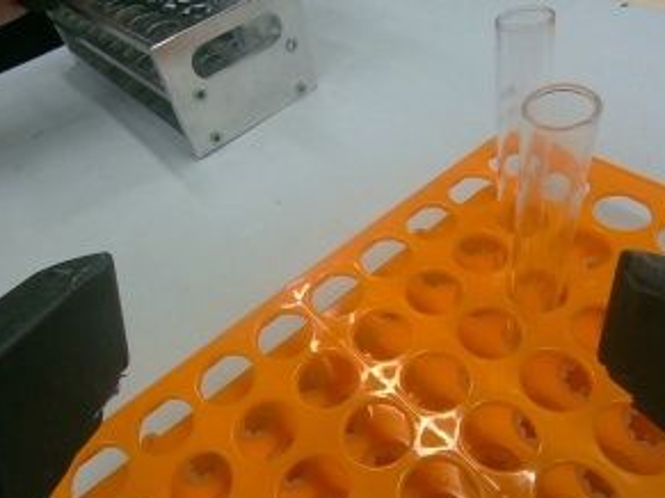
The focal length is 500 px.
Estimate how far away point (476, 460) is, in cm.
12.6
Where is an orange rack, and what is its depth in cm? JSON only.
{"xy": [398, 416], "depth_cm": 13.8}
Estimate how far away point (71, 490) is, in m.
0.141
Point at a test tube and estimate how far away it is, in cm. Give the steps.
Location: (563, 106)
Endpoints: (519, 190), (582, 202)
Size in pixels = √((582 − 519)² + (202 − 190)²) = 64 px
Physical size ≈ 1.4 cm
Distance from the camera = focal length × physical size ÷ size in pixels = 500 × 1.4 ÷ 64 = 10.9 cm
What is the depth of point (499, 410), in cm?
13.4
